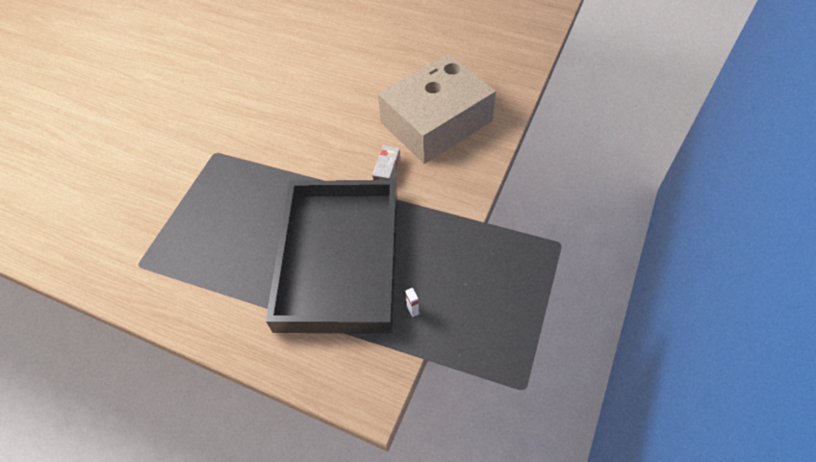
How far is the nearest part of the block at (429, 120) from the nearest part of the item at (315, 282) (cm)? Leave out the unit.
7.5
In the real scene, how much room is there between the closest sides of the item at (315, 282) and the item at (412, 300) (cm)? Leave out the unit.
2.0
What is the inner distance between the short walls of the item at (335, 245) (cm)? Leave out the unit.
21.9
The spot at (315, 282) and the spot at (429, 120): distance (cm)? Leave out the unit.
31.1
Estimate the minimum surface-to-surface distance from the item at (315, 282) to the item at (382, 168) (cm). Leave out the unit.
1.2
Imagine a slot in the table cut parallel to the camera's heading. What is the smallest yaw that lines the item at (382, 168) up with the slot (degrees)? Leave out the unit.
18
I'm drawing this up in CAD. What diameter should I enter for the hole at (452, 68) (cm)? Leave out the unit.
2.9
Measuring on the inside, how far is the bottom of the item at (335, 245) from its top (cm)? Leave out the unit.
3.0
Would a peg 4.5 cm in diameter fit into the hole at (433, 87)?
No.
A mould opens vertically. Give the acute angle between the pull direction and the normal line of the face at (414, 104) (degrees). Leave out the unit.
0
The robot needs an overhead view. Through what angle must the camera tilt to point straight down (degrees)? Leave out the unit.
33
